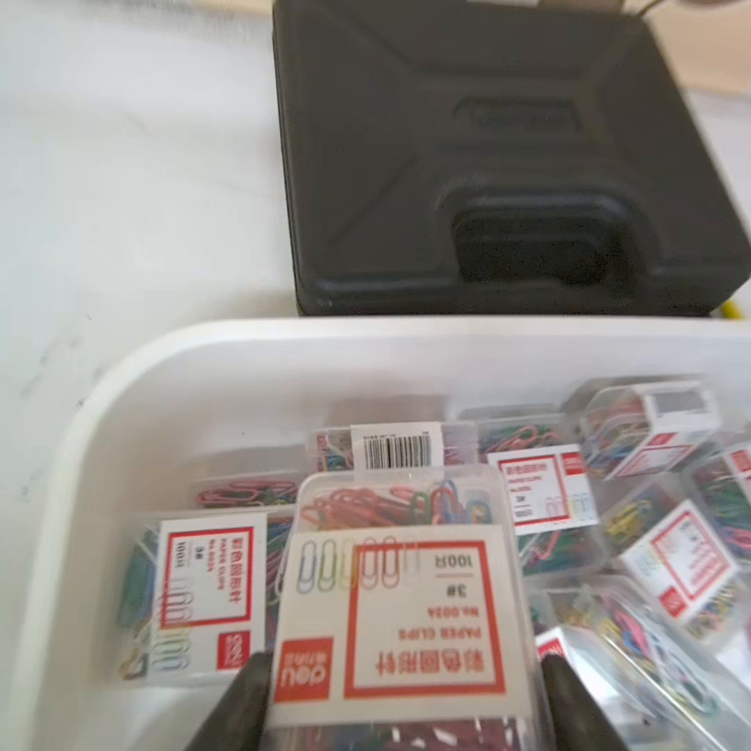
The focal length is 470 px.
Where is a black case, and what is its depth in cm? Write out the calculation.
Pixel: (502, 178)
Opposite edges: (283, 156), (709, 157)
Span in pixels = √((709 - 283)² + (157 - 156)²) = 426 px
Actual span ≈ 21.7 cm
Distance = focal length · actual span / span in pixels = 470 · 21.7 / 426 = 23.9 cm
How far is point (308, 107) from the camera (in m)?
0.22
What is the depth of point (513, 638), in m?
0.08
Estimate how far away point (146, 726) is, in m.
0.18
